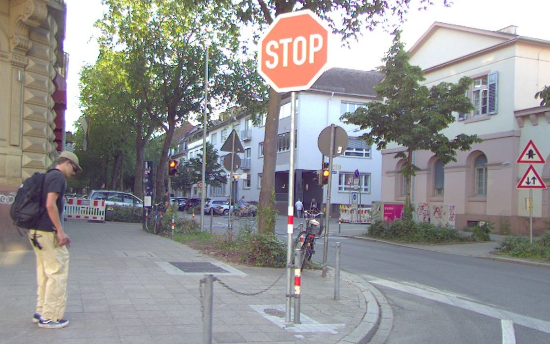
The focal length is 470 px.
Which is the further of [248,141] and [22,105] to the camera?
[248,141]

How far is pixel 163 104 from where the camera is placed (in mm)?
28635

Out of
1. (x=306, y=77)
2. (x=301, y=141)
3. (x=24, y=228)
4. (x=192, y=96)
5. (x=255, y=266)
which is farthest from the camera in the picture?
(x=301, y=141)

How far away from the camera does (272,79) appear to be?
5.73m

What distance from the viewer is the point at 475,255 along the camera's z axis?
13857 mm

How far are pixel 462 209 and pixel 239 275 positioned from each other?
20311 mm

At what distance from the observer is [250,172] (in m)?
50.6

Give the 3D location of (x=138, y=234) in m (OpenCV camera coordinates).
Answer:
(-3.92, 1.72, 13.09)

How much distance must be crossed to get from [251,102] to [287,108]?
60.9ft

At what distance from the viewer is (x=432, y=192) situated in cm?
2758

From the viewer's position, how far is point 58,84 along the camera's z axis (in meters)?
11.4

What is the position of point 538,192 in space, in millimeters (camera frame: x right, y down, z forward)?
(11354, 909, 22319)

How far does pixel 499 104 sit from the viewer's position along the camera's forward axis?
78.4 ft

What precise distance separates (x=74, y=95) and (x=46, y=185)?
48490mm

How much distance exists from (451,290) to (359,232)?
13.4 m

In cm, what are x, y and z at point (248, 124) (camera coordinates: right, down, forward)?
(-299, -488, 5166)

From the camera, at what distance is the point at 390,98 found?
2020 cm

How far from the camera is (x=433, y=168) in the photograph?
28.0 meters

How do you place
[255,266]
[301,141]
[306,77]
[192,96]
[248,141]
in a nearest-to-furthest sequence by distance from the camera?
[306,77]
[255,266]
[192,96]
[301,141]
[248,141]

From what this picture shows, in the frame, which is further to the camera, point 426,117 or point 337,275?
point 426,117

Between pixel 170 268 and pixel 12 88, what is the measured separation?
5.00 metres

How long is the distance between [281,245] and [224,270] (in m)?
2.90

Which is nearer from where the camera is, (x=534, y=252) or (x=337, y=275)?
(x=337, y=275)
